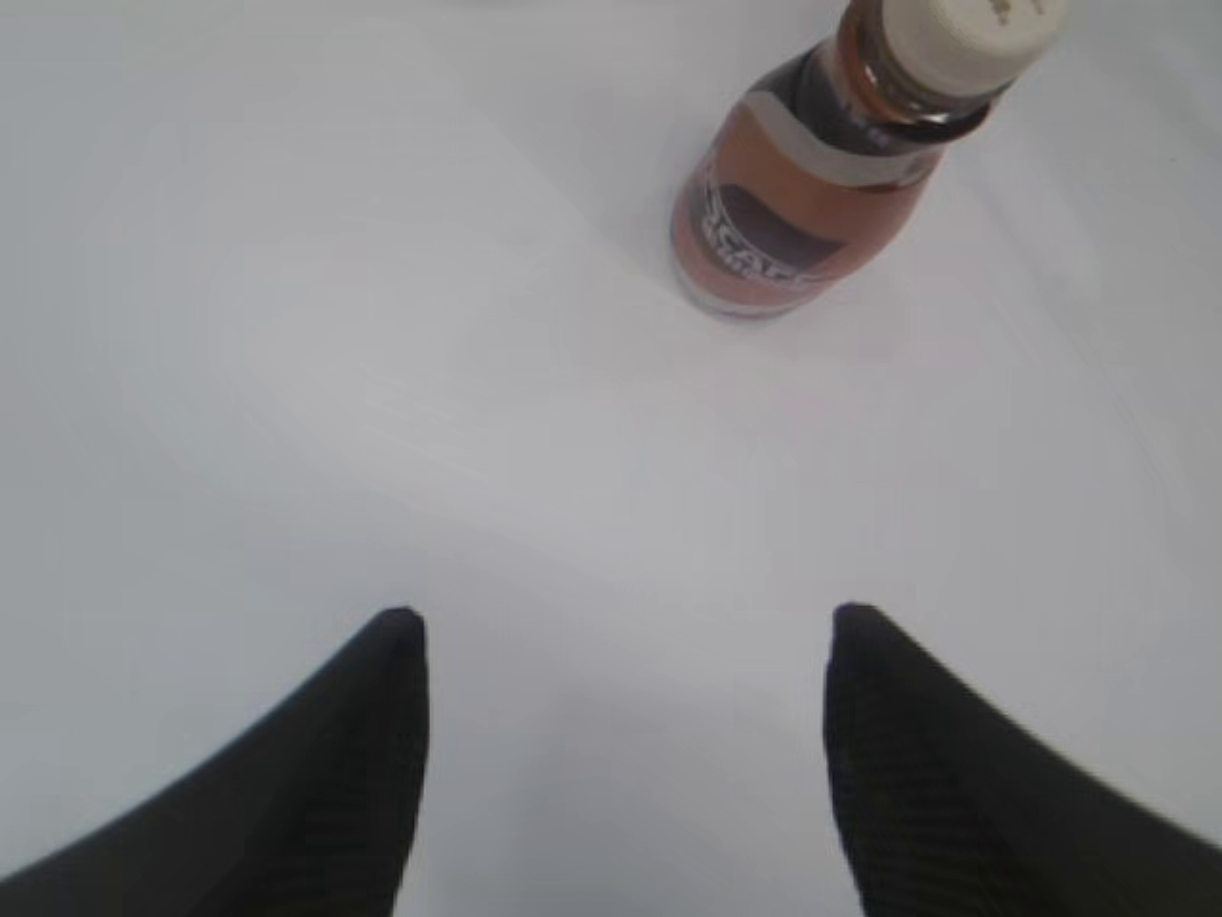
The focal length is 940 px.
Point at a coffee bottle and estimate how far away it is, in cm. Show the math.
Pixel: (821, 172)
Edge pixels: (782, 67), (925, 185)
Apparent span = √((925 − 782)² + (185 − 67)²) = 185 px
True span ≈ 4.4 cm
Distance = focal length × true span / apparent span = 940 × 4.4 / 185 = 22.4 cm
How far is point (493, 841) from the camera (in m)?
0.291
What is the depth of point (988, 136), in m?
0.343
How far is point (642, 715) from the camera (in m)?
0.301
